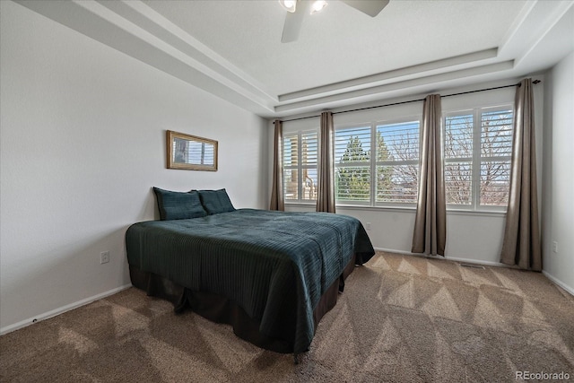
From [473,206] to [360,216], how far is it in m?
1.61

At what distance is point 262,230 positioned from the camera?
6.70 feet

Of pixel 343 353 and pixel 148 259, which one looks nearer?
pixel 343 353

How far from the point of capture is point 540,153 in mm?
2920

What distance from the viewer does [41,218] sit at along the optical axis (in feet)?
6.31

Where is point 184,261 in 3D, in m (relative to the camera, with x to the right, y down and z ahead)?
(-0.86, 0.59, 1.91)

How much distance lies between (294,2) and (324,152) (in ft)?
9.07

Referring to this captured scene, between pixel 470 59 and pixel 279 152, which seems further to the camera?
pixel 279 152

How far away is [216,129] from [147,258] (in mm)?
2224

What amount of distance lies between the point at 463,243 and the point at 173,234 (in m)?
3.83

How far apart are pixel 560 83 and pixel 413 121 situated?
60.1 inches

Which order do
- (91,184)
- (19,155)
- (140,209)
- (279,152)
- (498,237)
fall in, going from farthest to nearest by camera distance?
(279,152)
(498,237)
(140,209)
(91,184)
(19,155)

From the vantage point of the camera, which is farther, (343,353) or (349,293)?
(349,293)

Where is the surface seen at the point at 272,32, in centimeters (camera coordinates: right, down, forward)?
(-16, -168, 241)

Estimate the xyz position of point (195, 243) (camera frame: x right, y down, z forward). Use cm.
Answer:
(-74, 42, 185)

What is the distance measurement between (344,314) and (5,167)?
2930 millimetres

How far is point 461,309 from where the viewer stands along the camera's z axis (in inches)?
79.6

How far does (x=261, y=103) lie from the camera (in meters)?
4.08

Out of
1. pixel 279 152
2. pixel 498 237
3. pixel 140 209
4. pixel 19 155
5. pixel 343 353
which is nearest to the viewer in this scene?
pixel 343 353

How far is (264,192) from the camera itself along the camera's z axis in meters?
4.98

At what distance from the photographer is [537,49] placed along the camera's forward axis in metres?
2.38

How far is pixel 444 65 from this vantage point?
2.93m

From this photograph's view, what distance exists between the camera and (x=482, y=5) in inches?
79.8
